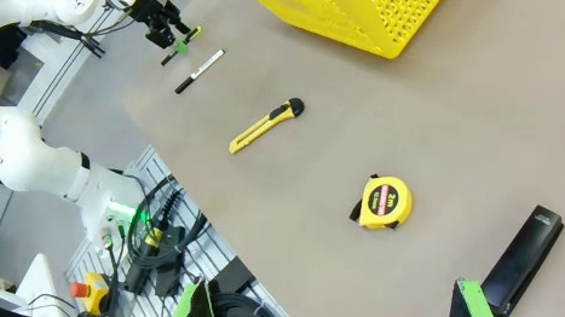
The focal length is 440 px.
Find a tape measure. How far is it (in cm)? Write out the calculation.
Location: (382, 207)
Edge pixels: (372, 228), (398, 179)
Apparent size = √((398 - 372)² + (228 - 179)²) = 55 px
Physical size ≈ 6.4 cm
Depth = focal length × physical size / apparent size = 440 × 6.4 / 55 = 51.2 cm
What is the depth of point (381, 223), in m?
0.49
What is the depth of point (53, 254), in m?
2.79
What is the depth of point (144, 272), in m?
0.89
